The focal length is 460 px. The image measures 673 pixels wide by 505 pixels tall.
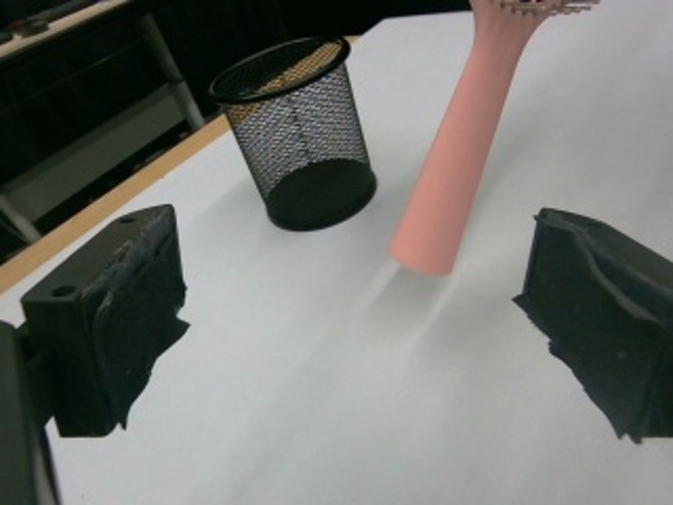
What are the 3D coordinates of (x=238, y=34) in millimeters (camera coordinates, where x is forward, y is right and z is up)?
(1950, -423, 939)

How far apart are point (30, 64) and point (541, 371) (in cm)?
109.3

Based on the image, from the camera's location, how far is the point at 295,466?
0.623ft

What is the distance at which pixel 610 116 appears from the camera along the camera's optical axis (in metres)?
0.326

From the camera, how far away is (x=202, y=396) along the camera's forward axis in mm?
230

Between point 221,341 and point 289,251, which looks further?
point 289,251

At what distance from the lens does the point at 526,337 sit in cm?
20.9

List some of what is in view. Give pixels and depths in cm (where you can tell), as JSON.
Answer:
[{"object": "brush handle", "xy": [461, 171], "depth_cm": 19.9}, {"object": "black mesh cup", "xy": [306, 131]}]

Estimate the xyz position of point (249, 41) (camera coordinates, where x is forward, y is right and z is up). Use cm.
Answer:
(200.3, -38.8, 93.5)

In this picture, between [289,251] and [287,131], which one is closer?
[287,131]

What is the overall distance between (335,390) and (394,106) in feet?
0.989

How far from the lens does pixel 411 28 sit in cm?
60.7

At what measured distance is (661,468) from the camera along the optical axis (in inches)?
6.19

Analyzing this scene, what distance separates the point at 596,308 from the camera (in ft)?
0.266

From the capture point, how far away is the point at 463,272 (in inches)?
9.80

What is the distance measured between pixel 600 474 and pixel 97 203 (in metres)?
0.504

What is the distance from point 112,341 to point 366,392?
15.1 cm

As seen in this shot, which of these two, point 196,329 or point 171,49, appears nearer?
point 196,329
